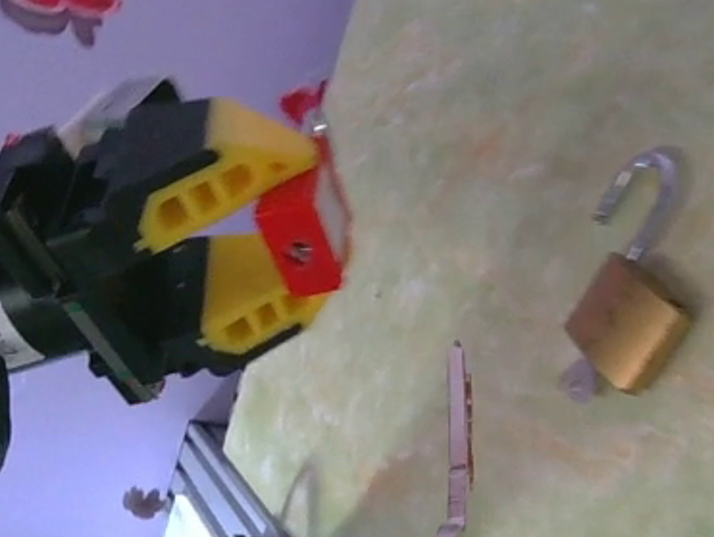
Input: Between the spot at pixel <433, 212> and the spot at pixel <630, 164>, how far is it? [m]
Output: Roughly 0.152 meters.
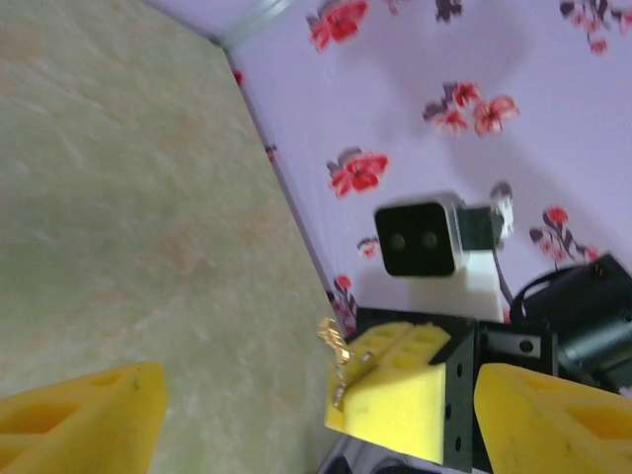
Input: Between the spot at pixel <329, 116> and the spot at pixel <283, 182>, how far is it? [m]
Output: Roughly 0.154 meters.
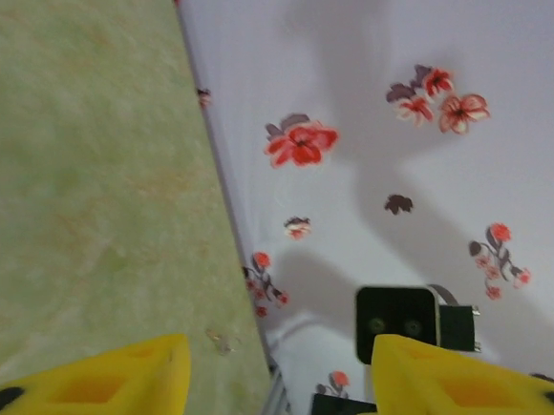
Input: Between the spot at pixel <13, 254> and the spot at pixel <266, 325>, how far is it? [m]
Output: Roughly 0.482 meters.
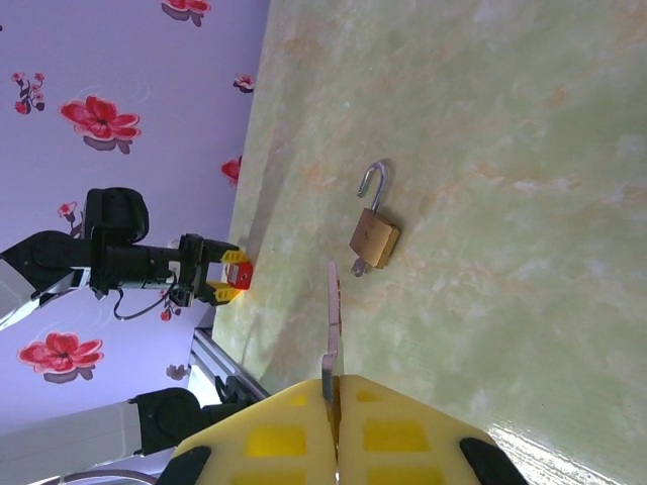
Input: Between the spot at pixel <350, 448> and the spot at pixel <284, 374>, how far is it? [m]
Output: Roughly 0.424 meters.
